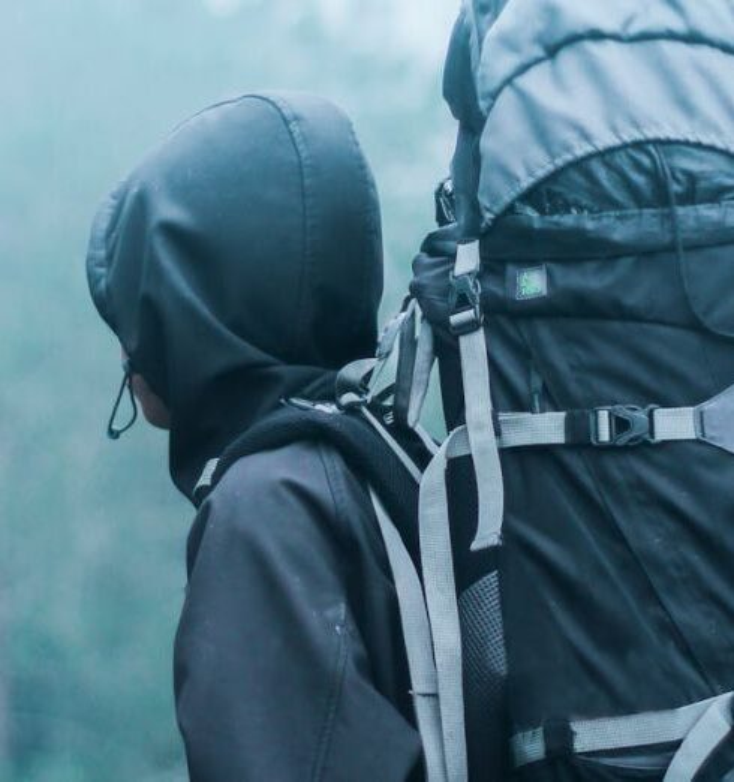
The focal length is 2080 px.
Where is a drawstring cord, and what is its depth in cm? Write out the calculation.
Location: (119, 402)
Edge pixels: (116, 439), (129, 360)
Size in pixels = sqrt((129 - 116)^2 + (439 - 360)^2) = 80 px
Physical size: about 7.7 cm
Distance from the camera = focal length * physical size / size in pixels = 2080 * 7.7 / 80 = 200.2 cm
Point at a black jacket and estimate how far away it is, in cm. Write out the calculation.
Location: (226, 358)
Edge pixels: (226, 107), (304, 778)
Size in pixels = sqrt((304 - 226)^2 + (778 - 107)^2) = 676 px
Physical size: about 58.0 cm
Distance from the camera = focal length * physical size / size in pixels = 2080 * 58.0 / 676 = 178.5 cm
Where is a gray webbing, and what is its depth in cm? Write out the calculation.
Location: (442, 610)
Edge pixels: (442, 445), (457, 781)
Size in pixels = sqrt((457 - 442)^2 + (781 - 445)^2) = 336 px
Physical size: about 25.7 cm
Distance from the camera = focal length * physical size / size in pixels = 2080 * 25.7 / 336 = 159.1 cm
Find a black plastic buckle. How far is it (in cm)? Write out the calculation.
Location: (625, 426)
Edge pixels: (592, 429), (653, 423)
Size in pixels = sqrt((653 - 592)^2 + (429 - 423)^2) = 61 px
Physical size: about 4.5 cm
Distance from the camera = focal length * physical size / size in pixels = 2080 * 4.5 / 61 = 153.4 cm
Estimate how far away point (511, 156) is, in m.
1.563
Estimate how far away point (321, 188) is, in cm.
182.9
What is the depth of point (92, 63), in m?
2.314
